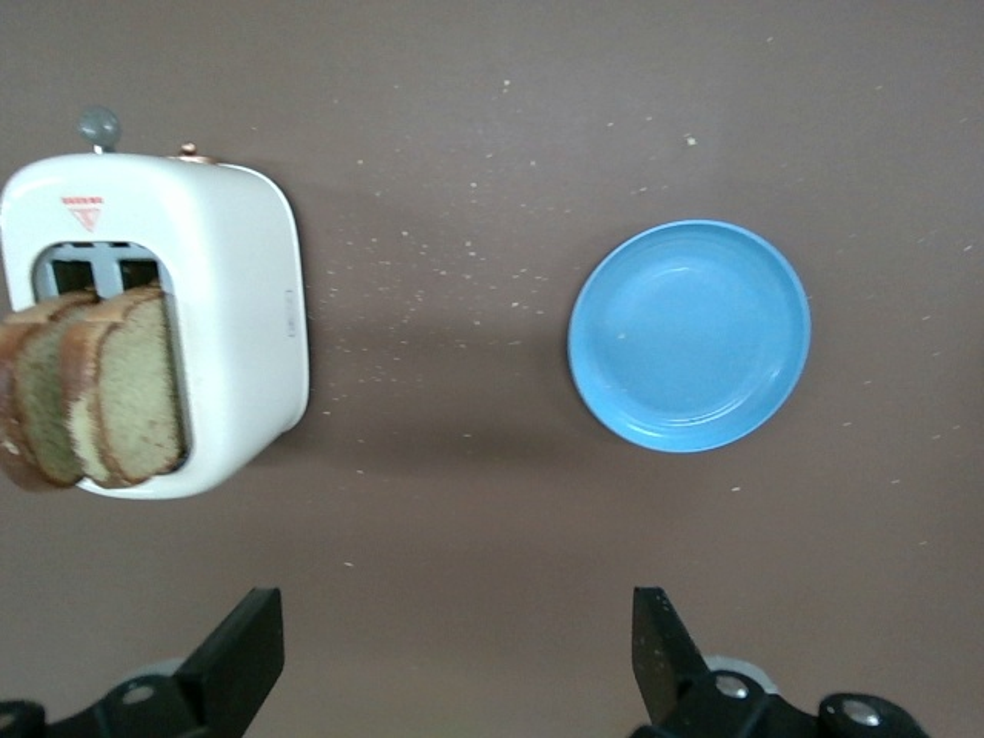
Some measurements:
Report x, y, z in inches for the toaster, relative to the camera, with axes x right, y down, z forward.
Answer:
[-9.0, -3.5, 13.7]
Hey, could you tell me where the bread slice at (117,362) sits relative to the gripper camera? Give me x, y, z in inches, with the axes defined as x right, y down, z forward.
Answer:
[-8.1, -0.3, 12.6]
